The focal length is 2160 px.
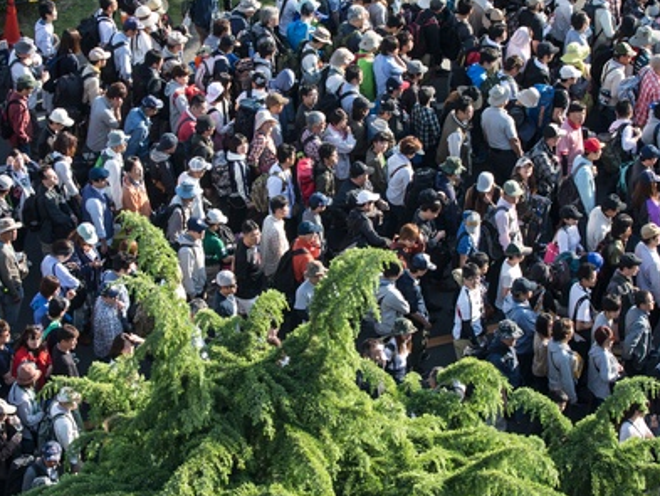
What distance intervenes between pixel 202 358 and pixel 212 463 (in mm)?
662

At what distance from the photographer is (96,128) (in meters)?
19.2

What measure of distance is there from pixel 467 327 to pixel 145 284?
6.28m

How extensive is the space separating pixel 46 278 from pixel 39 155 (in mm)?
2723

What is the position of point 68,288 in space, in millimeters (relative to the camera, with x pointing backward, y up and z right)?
(-16708, -311, -2025)

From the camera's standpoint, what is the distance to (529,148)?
1925cm

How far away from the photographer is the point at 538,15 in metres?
20.1

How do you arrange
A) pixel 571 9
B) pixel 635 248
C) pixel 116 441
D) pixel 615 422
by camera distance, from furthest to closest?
pixel 571 9
pixel 635 248
pixel 615 422
pixel 116 441

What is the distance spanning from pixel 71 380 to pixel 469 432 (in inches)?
86.7

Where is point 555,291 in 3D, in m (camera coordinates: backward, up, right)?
(-17.04, -0.34, 1.77)

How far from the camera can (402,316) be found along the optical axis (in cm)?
1649

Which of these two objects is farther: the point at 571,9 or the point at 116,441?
the point at 571,9

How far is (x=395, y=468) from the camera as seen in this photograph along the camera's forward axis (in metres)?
11.5

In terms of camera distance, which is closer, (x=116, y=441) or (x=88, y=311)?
(x=116, y=441)

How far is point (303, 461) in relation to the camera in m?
10.8

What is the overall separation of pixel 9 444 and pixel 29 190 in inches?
135

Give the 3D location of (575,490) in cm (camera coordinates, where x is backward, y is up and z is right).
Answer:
(-1219, -136, 138)

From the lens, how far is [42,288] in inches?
664

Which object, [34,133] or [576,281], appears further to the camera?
[34,133]

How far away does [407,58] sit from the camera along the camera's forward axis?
19.9 metres

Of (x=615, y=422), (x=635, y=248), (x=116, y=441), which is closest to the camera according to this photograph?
(x=116, y=441)

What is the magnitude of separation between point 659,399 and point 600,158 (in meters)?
2.82

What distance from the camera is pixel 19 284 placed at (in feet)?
57.4
